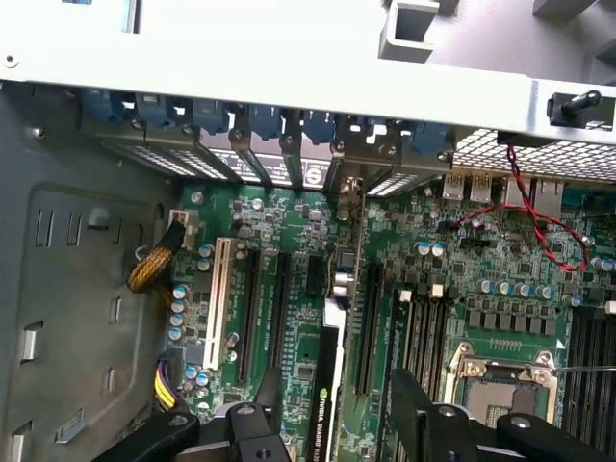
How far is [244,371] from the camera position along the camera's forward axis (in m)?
0.253

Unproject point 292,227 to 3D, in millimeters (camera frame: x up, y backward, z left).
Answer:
(5, -260, 10)

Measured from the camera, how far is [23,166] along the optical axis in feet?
0.412

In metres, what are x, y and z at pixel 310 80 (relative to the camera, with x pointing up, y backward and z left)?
(0.044, -0.108, -0.001)

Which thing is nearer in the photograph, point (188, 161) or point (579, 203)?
point (188, 161)

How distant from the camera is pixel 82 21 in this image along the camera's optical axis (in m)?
0.240

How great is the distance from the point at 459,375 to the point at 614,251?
13.8cm

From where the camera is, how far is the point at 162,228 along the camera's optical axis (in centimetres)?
24.9

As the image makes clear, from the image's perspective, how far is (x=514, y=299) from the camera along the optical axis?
0.259 meters

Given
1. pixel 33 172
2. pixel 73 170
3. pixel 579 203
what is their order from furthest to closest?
pixel 579 203 > pixel 73 170 > pixel 33 172

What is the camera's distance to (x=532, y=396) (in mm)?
256

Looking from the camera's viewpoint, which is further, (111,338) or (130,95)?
(111,338)

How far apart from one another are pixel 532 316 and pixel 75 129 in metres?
0.287

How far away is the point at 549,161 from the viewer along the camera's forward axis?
193 millimetres

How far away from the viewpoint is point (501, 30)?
272 millimetres

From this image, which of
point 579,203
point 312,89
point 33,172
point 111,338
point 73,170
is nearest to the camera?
point 312,89

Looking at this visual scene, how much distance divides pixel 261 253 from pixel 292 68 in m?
0.163

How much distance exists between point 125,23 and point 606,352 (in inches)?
15.42

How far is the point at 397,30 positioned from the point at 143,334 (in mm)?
259

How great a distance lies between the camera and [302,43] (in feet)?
0.918

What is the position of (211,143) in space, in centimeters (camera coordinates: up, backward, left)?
(4.0, -16.3, 4.1)

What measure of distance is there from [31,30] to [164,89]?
41mm
